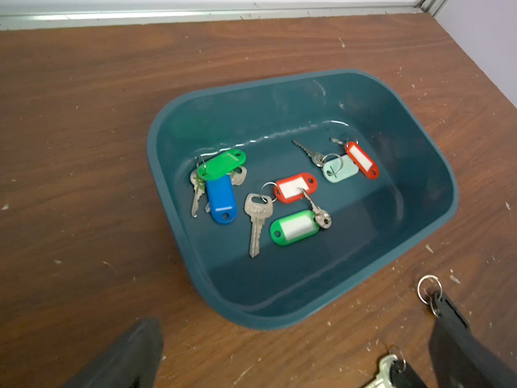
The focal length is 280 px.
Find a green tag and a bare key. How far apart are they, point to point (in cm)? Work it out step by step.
Green tag: pixel (293, 227), depth ≈ 25.3 cm
Bare key: pixel (260, 211), depth ≈ 25.5 cm
Offset in the image plane ≈ 3.3 cm
Depth offset = 25.5 - 25.3 = 0.2 cm
Straight-line distance = √(offset in the image plane² + depth offset²) = √(3.3² + 0.2²) = 3.3 cm
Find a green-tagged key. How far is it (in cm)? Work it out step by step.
Location: (226, 162)
Edge pixels: (198, 176), (245, 153)
Size in pixels = √((245 - 198)² + (176 - 153)²) = 52 px
True size ≈ 4.8 cm
Depth = focal length × true size / size in pixels = 280 × 4.8 / 52 = 25.8 cm
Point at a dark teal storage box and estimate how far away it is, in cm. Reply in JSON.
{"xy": [268, 291], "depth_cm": 22.6}
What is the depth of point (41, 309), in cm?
17.7
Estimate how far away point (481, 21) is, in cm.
57.3
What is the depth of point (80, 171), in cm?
22.6
